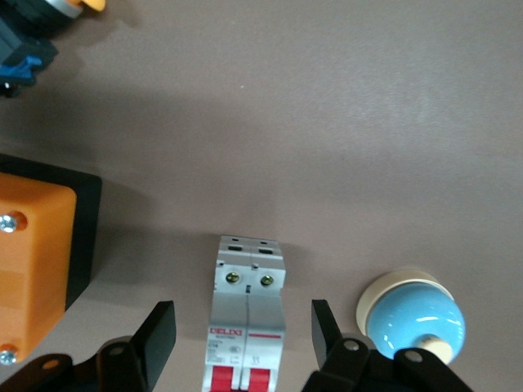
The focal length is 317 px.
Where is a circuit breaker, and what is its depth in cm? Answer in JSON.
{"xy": [247, 327], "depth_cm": 13.8}
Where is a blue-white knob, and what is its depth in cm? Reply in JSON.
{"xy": [413, 315], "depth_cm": 18.2}
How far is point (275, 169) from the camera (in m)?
0.187
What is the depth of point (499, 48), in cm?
17.5
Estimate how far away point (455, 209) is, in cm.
20.0
